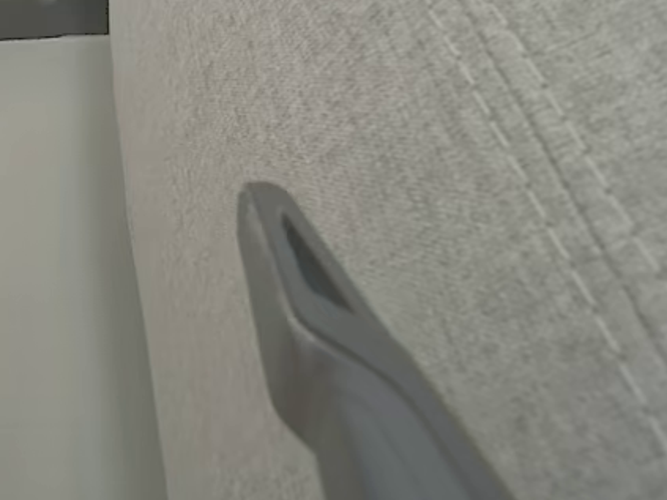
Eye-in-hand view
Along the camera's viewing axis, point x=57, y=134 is 50 cm out.
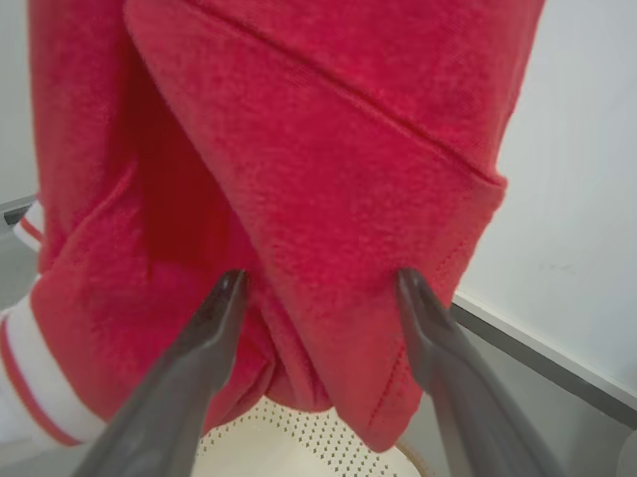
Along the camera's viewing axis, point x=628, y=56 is 42 cm out.
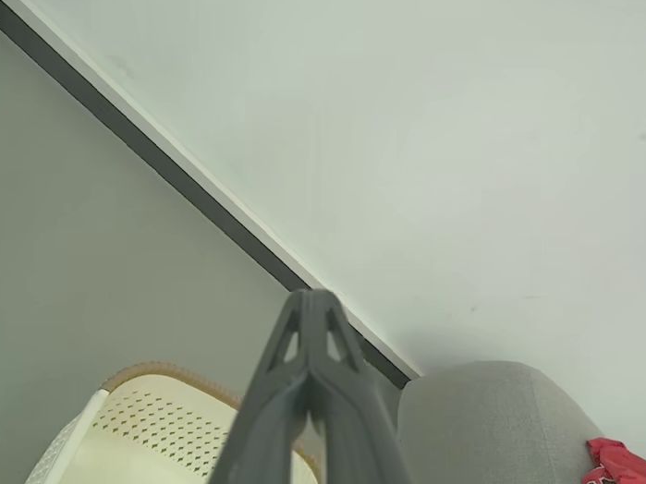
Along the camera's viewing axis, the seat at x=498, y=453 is 58 cm out.
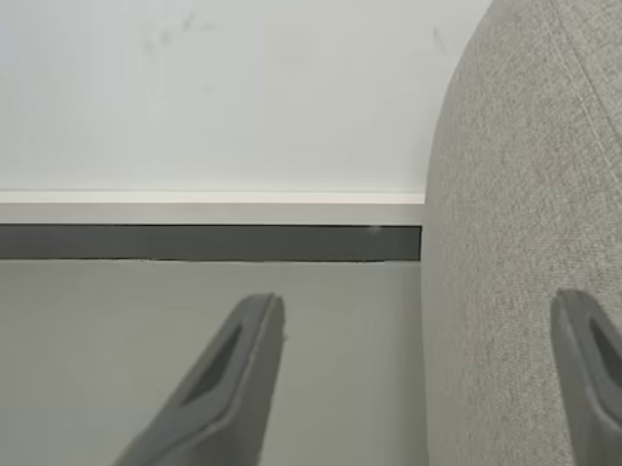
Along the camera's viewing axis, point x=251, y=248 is 58 cm out.
